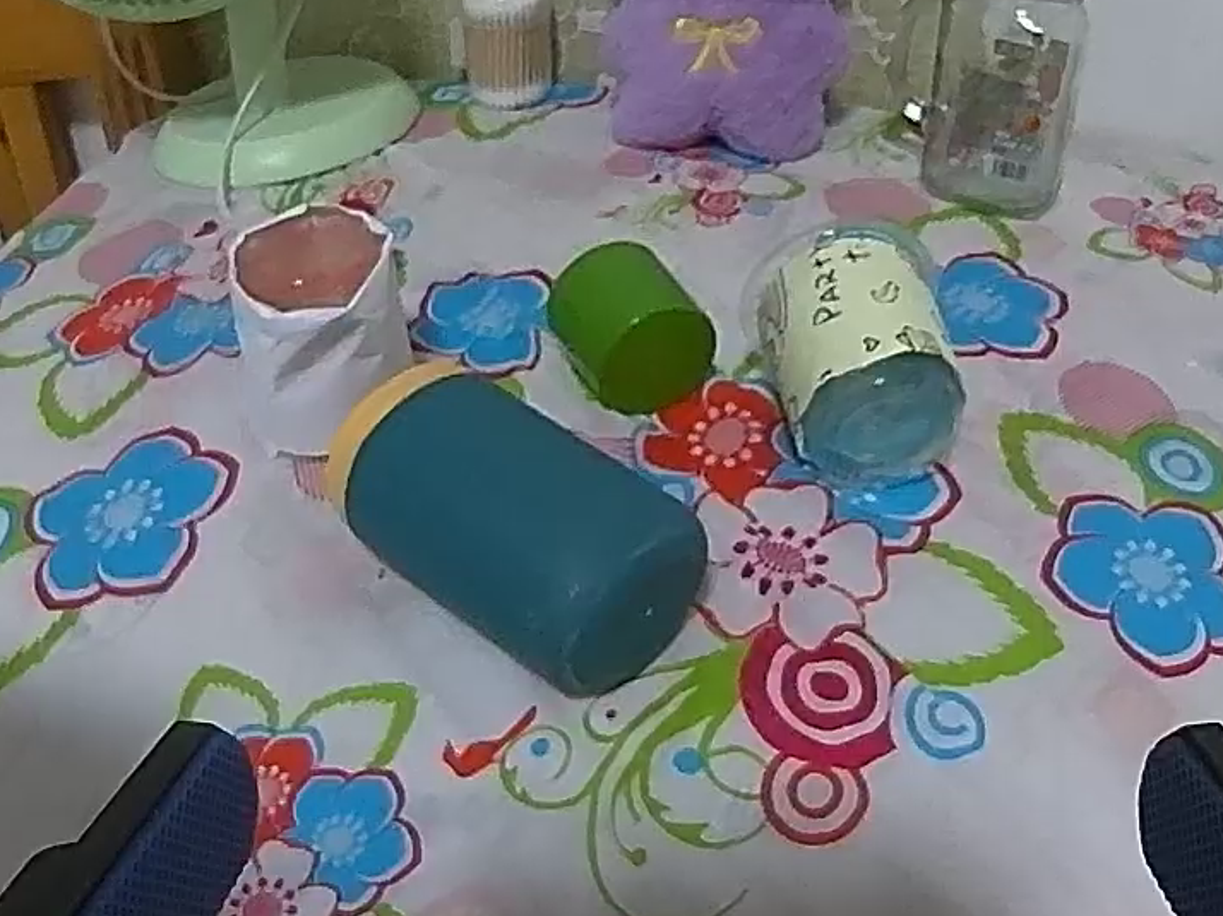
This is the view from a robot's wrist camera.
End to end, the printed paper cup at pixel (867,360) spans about 0.092m.
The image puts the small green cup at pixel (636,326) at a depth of 0.374m.
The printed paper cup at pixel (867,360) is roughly 0.063m across.
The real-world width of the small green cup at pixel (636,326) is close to 0.050m.
